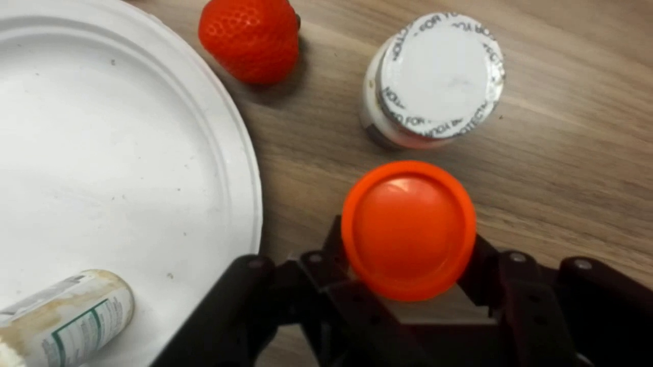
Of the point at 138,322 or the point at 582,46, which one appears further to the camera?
the point at 138,322

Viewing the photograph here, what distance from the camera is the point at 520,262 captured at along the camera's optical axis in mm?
122

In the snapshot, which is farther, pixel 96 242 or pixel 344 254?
pixel 96 242

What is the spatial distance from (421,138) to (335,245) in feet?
0.174

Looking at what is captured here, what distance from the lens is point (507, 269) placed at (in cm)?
12.1

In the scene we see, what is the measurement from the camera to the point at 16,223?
0.705 ft

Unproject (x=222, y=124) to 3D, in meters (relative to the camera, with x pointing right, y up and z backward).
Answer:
(-0.053, 0.031, -0.187)

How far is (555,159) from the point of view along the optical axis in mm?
202

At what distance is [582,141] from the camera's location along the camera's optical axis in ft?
0.658

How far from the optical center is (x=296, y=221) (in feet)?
0.691

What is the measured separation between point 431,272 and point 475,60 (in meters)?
0.081

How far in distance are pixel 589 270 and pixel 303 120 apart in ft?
0.471

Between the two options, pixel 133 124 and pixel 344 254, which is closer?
pixel 344 254

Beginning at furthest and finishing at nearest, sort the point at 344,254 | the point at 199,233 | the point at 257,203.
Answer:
the point at 199,233 > the point at 257,203 > the point at 344,254

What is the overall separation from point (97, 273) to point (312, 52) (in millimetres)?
170

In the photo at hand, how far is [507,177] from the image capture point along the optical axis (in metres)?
0.204

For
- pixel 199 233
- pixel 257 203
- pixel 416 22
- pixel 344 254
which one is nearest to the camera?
pixel 416 22

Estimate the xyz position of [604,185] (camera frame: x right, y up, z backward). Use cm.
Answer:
(14.9, 0.0, -20.3)

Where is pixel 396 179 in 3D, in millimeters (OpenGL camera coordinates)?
(28, 3, -152)

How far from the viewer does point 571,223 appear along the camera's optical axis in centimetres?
20.6

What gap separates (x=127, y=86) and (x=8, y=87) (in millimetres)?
66

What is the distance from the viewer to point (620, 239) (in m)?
0.206

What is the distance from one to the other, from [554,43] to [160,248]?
9.50 inches
